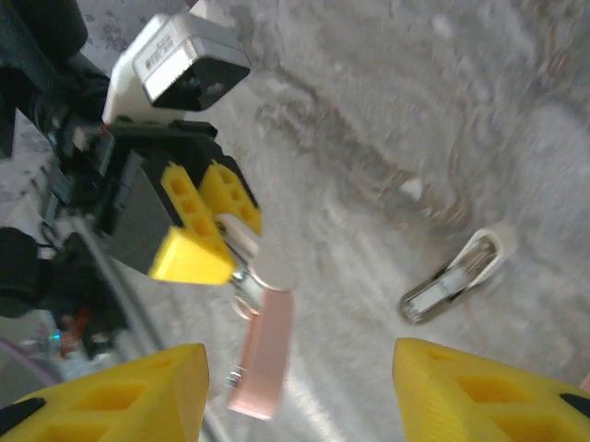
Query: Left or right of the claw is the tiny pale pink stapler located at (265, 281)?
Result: left
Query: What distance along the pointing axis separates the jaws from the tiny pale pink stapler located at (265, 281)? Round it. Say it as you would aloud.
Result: three inches
